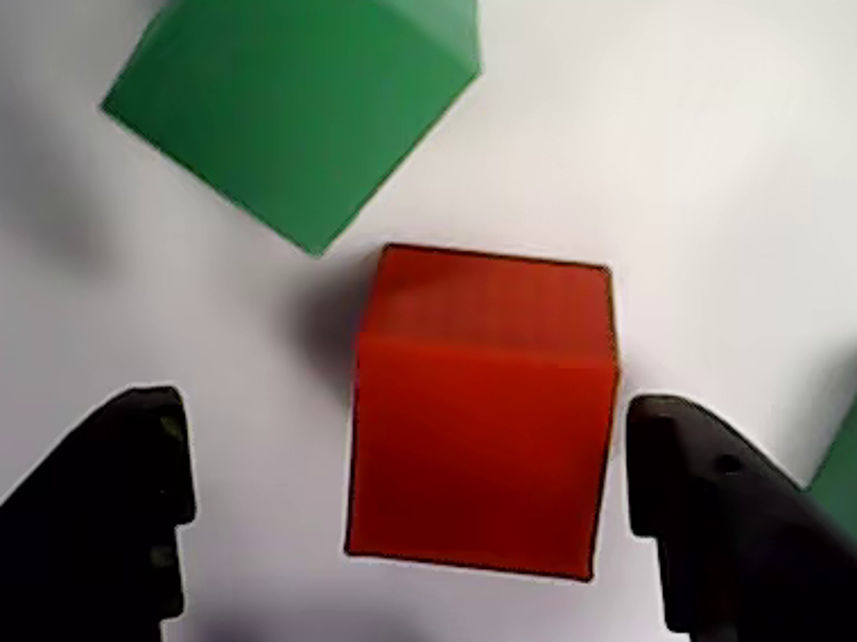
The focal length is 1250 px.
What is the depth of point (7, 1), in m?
0.10
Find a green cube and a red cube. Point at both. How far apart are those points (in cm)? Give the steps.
Green cube: pixel (310, 50), depth ~ 8.2 cm
Red cube: pixel (485, 392), depth ~ 9.0 cm
Difference in the image plane ~ 2.7 cm
Depth difference = 9.0 - 8.2 = 0.8 cm
Straight-line distance = sqrt(difference in the image plane**2 + depth difference**2) = sqrt(2.7**2 + 0.8**2) = 2.8 cm
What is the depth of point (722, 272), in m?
0.11
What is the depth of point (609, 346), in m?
0.09
